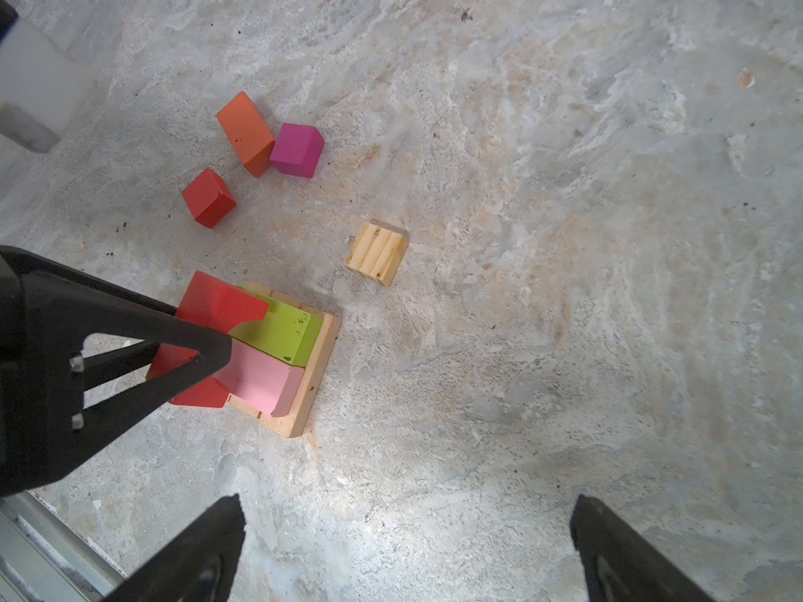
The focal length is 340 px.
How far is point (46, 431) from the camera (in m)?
0.110
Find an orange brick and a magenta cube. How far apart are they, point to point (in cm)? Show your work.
Orange brick: at (240, 118), depth ≈ 26.6 cm
Magenta cube: at (300, 143), depth ≈ 24.4 cm
Gap across the image ≈ 6.2 cm
Depth gap = 26.6 − 24.4 = 2.2 cm
Straight-line distance = √(gap across the image² + depth gap²) = √(6.2² + 2.2²) = 6.6 cm
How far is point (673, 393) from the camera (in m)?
0.170
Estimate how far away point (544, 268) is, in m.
0.198
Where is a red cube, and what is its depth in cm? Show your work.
Position in the image: (210, 201)
Edges: (192, 182), (224, 215)
Apparent span = √((224 − 192)² + (215 − 182)²) = 46 px
Physical span ≈ 3.5 cm
Depth = focal length × physical span / apparent span = 340 × 3.5 / 46 = 25.9 cm
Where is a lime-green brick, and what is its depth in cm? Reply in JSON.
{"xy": [283, 335], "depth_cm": 20.1}
